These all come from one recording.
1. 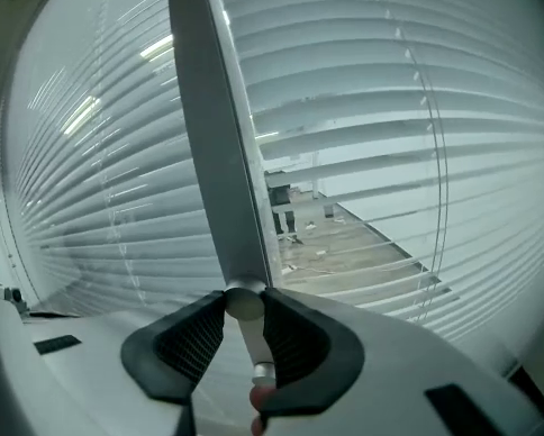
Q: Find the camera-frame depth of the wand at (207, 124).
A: 0.093 meters
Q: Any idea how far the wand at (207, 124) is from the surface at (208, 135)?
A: 0.008 meters
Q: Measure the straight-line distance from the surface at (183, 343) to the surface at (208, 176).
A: 0.094 meters
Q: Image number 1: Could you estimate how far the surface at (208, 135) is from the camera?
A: 0.094 meters
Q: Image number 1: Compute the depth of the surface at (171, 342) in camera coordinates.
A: 0.058 meters
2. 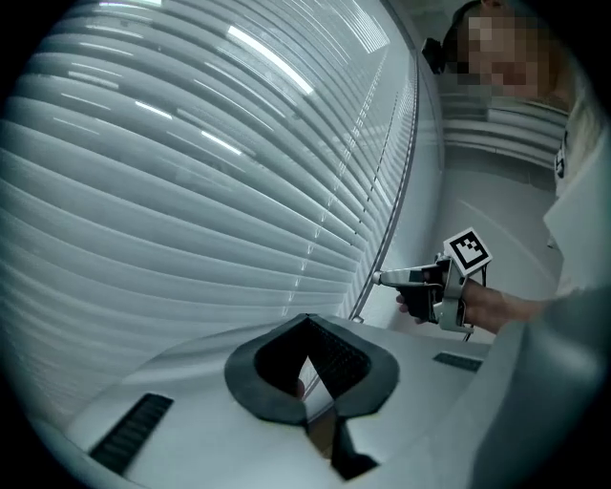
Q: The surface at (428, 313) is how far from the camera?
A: 0.191 meters
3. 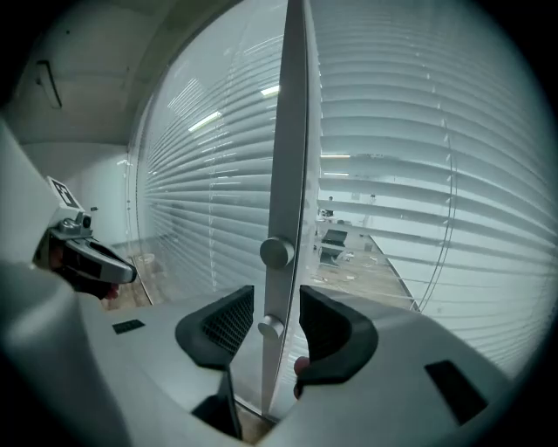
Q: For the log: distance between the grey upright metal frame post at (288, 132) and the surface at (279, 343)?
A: 0.264 meters
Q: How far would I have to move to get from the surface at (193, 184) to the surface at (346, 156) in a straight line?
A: 0.344 meters
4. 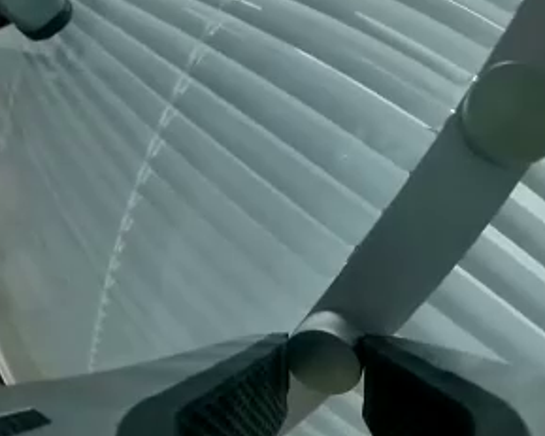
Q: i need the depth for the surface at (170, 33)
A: 0.201 meters
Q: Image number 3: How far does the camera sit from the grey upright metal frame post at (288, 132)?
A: 0.119 meters
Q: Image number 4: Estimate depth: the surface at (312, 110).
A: 0.155 meters
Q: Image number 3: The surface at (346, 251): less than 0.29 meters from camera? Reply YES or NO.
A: YES
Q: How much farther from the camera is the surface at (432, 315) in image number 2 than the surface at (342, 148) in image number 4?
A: 0.037 meters
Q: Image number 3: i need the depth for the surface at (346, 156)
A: 0.138 meters
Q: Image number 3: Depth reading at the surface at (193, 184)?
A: 0.304 meters
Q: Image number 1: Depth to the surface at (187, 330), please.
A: 0.068 meters
